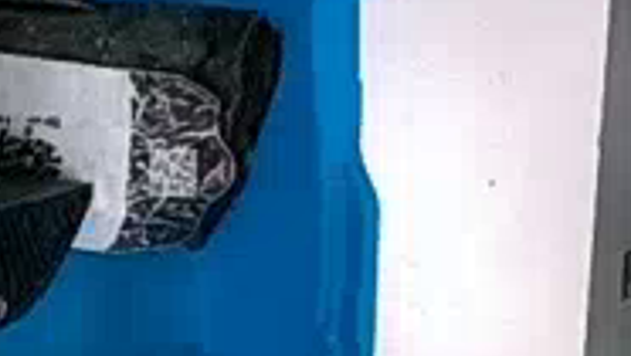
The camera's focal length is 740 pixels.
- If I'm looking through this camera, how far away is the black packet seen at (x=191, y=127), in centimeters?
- The distance from the camera to the black packet seen at (x=191, y=127) is 19.6 centimeters.
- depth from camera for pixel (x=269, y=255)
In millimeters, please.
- From where the picture was taken, pixel (x=269, y=255) is about 231 millimeters away.
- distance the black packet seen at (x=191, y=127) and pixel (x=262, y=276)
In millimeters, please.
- Straight-line distance, the black packet seen at (x=191, y=127) to pixel (x=262, y=276): 62 millimeters.
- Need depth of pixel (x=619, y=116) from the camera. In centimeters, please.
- The range from the camera to pixel (x=619, y=116) is 149.8 centimeters.
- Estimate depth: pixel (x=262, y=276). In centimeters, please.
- The distance from the camera to pixel (x=262, y=276) is 23.6 centimeters.
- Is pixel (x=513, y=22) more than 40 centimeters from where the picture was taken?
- no
